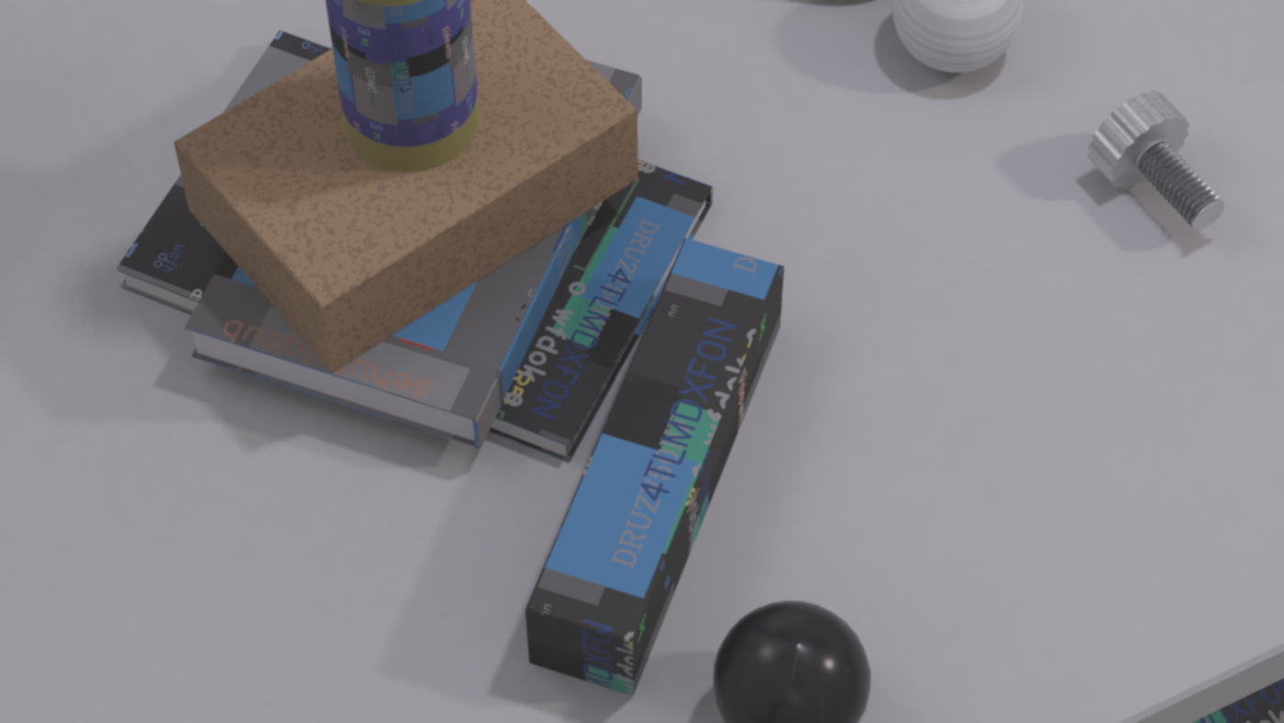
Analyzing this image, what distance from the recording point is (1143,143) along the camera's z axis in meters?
1.094

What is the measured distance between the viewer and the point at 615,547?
0.981 meters

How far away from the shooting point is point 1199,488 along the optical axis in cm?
104.1

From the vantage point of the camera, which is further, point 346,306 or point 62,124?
point 62,124

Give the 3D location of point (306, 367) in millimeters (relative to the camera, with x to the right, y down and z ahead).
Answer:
(-123, 2, 1039)

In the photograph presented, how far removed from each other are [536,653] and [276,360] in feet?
0.495

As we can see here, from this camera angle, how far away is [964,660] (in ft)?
3.288

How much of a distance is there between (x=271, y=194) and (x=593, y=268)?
0.133 m

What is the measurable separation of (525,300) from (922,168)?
0.180m

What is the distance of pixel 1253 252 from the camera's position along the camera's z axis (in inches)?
43.32

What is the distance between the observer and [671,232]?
1.091 meters

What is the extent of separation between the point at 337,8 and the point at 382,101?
1.71 inches

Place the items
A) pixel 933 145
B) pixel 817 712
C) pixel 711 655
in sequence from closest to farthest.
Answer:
pixel 817 712, pixel 711 655, pixel 933 145

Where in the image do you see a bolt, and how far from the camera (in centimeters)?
(1153, 156), 109.4 centimeters

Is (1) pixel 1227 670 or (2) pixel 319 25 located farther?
(2) pixel 319 25

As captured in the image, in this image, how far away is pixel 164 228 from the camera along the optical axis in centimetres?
109.3

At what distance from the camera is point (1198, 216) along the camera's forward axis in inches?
42.55

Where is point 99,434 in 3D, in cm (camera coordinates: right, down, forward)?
(-20.3, 2.7, 105.6)
